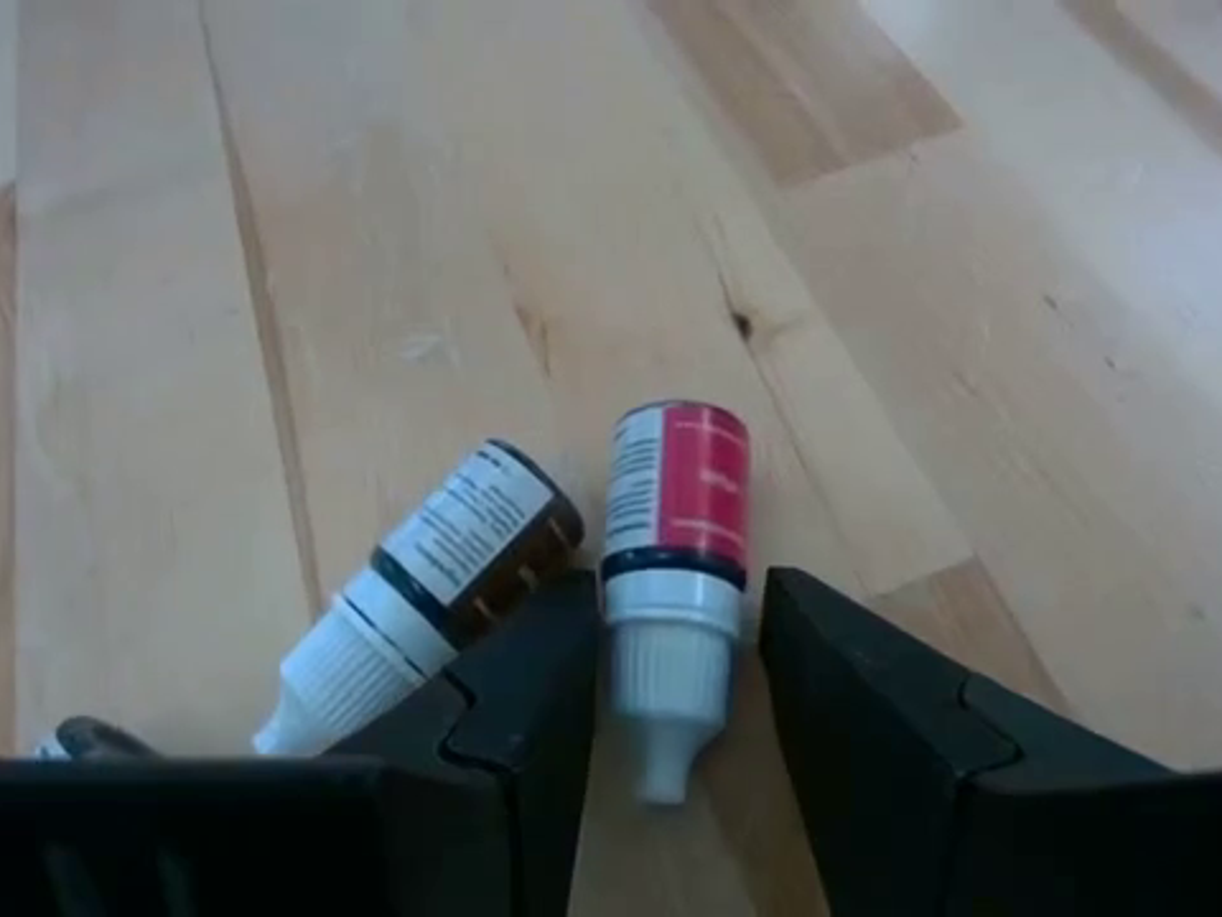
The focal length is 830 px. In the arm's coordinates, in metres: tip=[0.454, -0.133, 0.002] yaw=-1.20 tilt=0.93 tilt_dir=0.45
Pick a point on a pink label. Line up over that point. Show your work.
Pink label: at (703, 434)
Where the gripper would land: (687, 610)
Offset right in the image ≈ 0.003 m
Offset up in the image ≈ 0.017 m
Image right, in the arm's axes = (cos(yaw), sin(yaw)) = (cos(-1.20), sin(-1.20)) = (0.362, -0.932)
Image up, in the arm's axes = (-sin(yaw), cos(yaw)) = (0.932, 0.362)
Move = offset right × image right + offset up × image up = 0.003 × (0.362, -0.932) + 0.017 × (0.932, 0.362) = (0.017, 0.003) m
Target = tip + move = (0.454, -0.133) + (0.017, 0.003) = (0.471, -0.130) m
Distance to move = √(0.017² + 0.003²) = 0.017 m
Lined up before moving (within 0.02 m)? 0.017 < 0.02, so yes
